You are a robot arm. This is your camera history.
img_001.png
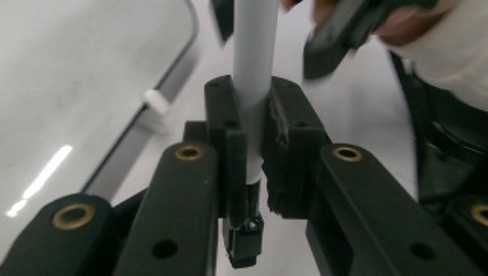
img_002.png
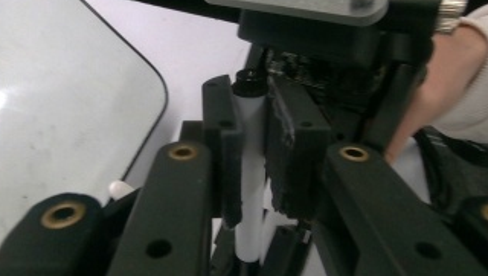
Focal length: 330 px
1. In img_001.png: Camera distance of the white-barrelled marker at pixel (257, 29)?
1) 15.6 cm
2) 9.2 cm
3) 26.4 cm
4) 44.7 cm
2
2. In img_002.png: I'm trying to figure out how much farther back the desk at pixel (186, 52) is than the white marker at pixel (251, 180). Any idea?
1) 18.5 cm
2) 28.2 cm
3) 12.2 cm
2
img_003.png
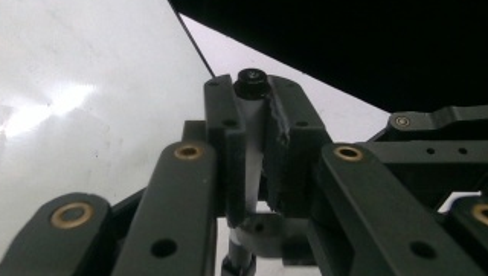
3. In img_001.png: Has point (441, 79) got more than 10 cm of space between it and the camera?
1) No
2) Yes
2
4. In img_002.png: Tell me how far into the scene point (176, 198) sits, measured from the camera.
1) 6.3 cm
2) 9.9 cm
1
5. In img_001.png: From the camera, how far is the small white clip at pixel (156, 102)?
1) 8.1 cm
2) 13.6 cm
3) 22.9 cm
3
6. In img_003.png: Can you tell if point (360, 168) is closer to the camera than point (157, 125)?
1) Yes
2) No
1
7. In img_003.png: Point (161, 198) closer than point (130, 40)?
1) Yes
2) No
1
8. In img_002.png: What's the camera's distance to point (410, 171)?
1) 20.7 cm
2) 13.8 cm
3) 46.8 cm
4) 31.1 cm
4
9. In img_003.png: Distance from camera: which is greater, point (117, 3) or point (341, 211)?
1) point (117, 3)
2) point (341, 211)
1
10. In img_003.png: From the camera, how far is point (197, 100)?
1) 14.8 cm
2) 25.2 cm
2
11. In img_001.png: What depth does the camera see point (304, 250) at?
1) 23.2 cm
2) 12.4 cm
1
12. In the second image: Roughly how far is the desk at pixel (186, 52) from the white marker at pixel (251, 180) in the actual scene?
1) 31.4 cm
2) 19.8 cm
1
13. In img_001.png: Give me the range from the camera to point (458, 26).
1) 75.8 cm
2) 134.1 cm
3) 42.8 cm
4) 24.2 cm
4
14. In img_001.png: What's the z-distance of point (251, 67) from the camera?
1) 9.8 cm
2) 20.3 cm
1
